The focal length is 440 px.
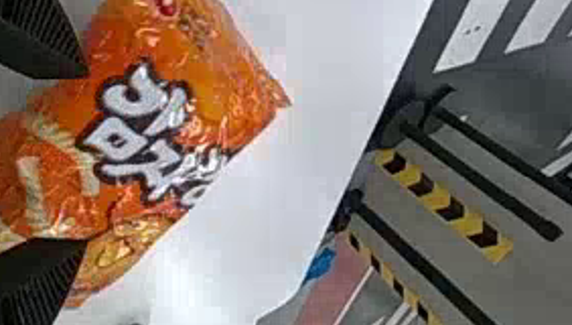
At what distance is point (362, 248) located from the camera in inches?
113.32

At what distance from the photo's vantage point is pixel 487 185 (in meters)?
2.176

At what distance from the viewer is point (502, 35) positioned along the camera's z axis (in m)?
2.632

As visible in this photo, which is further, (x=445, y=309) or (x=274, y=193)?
(x=445, y=309)

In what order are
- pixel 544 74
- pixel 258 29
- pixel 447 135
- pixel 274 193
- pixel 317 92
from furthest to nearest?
1. pixel 544 74
2. pixel 447 135
3. pixel 274 193
4. pixel 317 92
5. pixel 258 29

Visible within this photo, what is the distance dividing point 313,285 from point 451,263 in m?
1.335

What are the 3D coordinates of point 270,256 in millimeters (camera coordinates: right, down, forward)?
(-23, 129, 607)

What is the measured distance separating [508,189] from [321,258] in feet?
3.822

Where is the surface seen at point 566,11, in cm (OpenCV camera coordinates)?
(178.4, -97.4, 304.6)

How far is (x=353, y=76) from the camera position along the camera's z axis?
45.3 centimetres

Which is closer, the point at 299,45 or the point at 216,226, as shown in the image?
the point at 299,45

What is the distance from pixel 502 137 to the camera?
13.428ft

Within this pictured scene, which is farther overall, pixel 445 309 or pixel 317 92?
pixel 445 309

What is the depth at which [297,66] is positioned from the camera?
0.385 metres

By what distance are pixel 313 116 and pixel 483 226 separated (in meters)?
2.069

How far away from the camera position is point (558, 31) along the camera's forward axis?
10.518 ft

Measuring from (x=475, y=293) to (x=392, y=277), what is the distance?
50.9cm

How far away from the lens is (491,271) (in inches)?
87.02

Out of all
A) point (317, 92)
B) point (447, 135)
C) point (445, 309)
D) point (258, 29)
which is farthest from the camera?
point (447, 135)

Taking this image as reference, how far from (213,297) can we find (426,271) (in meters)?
1.165

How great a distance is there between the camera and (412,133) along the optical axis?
2406 mm

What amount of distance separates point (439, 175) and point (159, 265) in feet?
7.528

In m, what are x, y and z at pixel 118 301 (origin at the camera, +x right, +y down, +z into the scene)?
(-0.174, 0.145, 0.439)
